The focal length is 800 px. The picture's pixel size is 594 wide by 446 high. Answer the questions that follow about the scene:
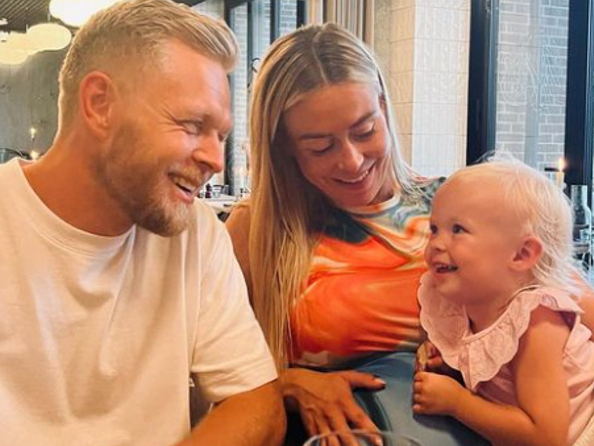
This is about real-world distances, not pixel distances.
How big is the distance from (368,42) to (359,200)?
428 centimetres

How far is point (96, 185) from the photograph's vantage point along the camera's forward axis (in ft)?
3.88

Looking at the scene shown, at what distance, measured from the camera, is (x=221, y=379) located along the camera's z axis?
1275mm

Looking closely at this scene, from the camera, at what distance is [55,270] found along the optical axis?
1172 mm

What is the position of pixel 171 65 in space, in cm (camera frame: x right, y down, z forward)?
(-18, -22, 115)

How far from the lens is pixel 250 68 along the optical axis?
619 centimetres

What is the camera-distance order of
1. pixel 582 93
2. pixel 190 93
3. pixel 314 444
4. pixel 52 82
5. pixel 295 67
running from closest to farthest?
pixel 314 444 < pixel 190 93 < pixel 295 67 < pixel 582 93 < pixel 52 82

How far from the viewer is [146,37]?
115 cm

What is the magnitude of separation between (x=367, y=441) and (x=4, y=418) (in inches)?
22.4

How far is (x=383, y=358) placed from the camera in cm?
146

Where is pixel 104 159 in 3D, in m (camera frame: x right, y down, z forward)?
(-0.28, -0.09, 1.17)

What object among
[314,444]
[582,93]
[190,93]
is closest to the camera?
[314,444]

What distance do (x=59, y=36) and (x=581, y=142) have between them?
3.88m

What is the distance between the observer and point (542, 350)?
1208mm

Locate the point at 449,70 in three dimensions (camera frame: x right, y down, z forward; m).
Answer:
(1.04, -1.04, 5.41)

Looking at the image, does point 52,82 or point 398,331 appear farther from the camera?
point 52,82

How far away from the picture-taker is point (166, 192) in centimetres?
115

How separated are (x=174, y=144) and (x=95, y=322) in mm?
298

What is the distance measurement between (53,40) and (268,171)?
523 centimetres

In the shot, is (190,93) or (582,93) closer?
(190,93)

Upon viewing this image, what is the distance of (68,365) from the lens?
1196mm

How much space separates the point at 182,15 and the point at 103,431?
0.63 m
